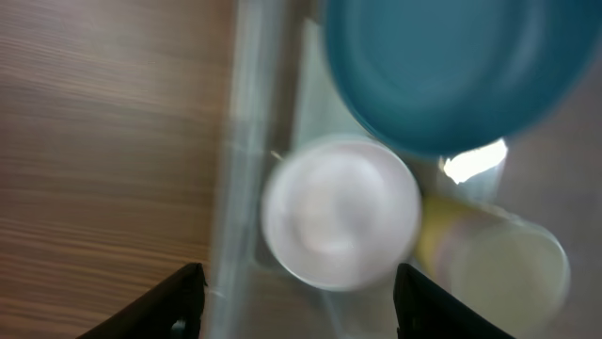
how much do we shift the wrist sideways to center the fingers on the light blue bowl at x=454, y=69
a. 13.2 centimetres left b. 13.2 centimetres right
b
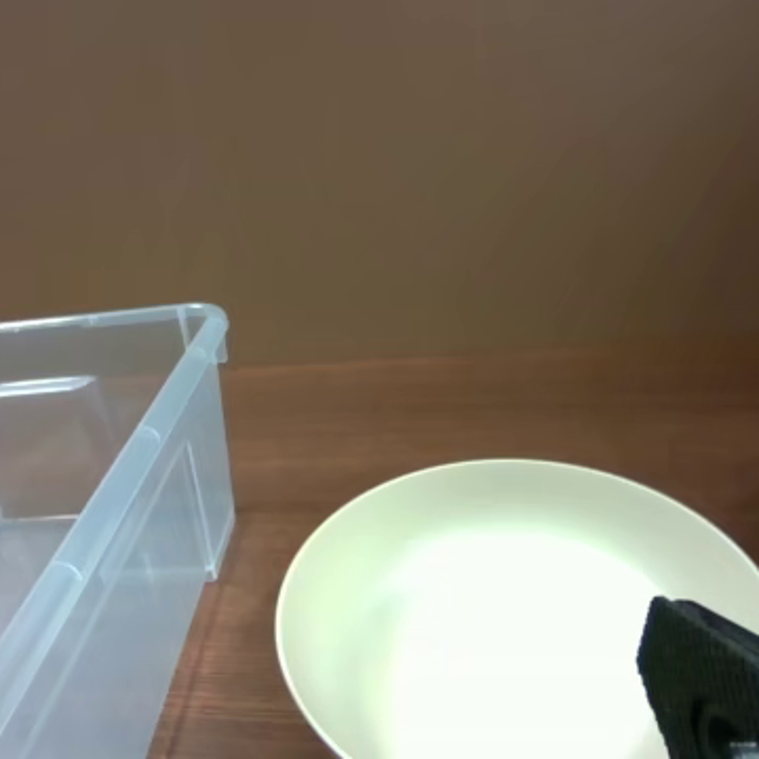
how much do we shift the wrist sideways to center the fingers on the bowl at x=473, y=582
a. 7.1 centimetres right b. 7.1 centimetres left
a
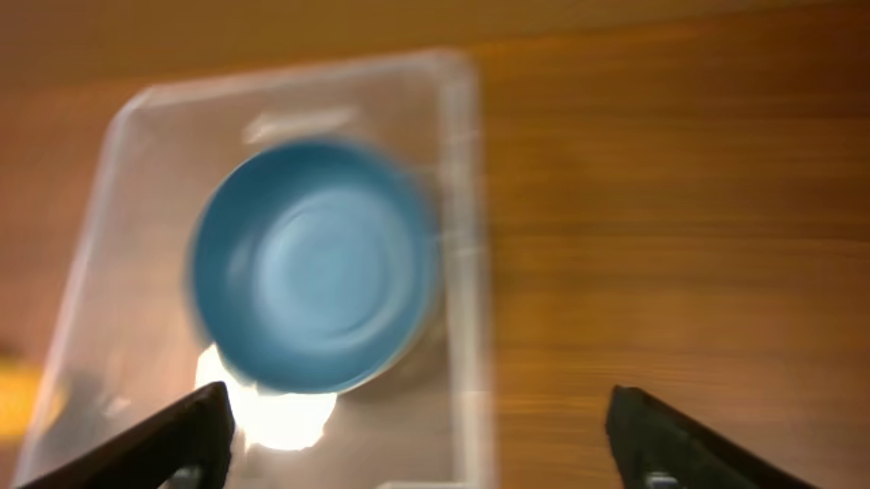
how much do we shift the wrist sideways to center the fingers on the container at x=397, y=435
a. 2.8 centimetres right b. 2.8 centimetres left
b
